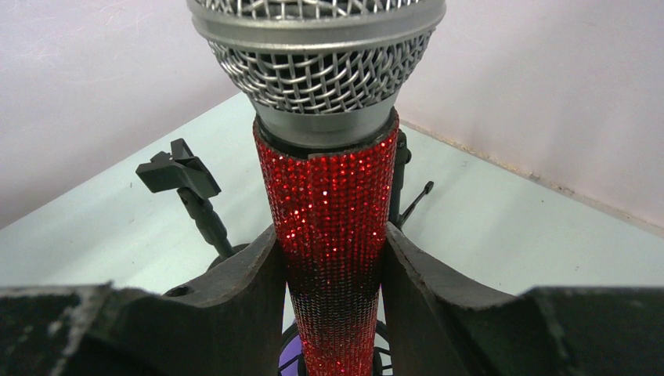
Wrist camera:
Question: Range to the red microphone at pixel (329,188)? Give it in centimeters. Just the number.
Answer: 8.3

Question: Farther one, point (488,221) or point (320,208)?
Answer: point (488,221)

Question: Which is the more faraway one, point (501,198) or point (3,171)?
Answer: point (3,171)

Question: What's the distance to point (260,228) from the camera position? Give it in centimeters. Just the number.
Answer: 51.5

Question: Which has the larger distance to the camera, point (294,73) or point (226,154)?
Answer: point (226,154)

